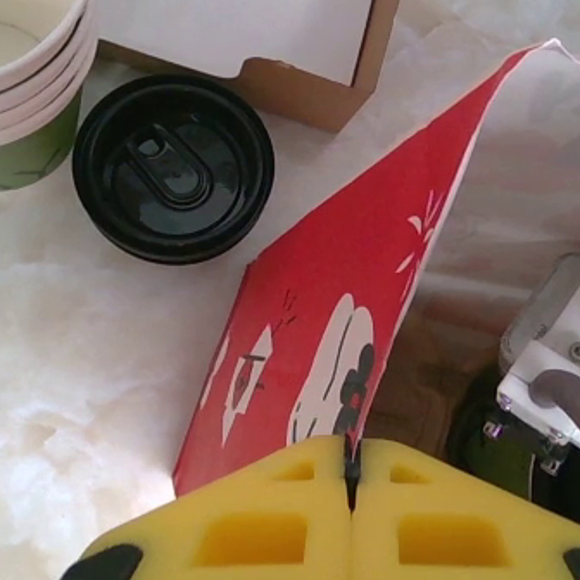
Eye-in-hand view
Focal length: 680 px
(1) Of the right or left border of the picture, which does the loose lid at (173, 168) sit away from?
Solution: Right.
(2) Which vertical edge of the frame is the closest one to the loose lid at (173, 168), right or left?
Solution: Left.
